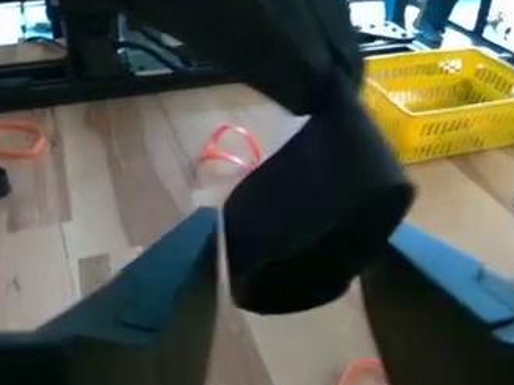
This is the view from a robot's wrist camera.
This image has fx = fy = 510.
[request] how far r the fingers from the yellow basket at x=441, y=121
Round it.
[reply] around 13 inches
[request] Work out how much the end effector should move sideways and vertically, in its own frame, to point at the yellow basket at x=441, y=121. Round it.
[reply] right by 6 inches / down by 3 inches
